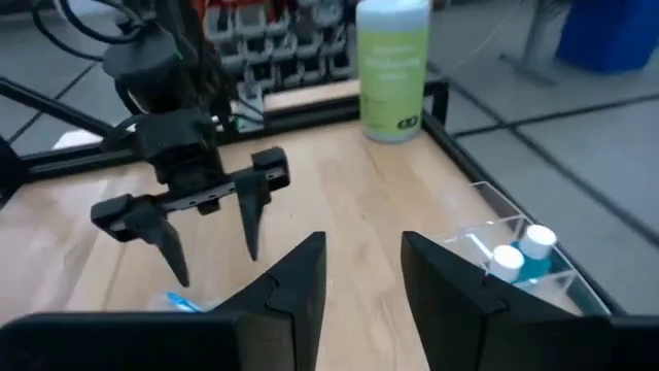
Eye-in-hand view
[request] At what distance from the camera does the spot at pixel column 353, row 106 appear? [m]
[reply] ~0.66 m
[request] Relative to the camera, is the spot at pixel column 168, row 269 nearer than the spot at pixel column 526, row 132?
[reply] yes
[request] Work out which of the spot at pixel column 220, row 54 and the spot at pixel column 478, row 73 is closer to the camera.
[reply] the spot at pixel column 220, row 54
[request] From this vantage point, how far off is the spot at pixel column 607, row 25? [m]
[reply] ~2.40 m
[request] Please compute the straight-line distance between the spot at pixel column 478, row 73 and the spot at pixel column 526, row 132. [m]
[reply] ~0.93 m
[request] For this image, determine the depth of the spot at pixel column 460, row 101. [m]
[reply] ~2.43 m
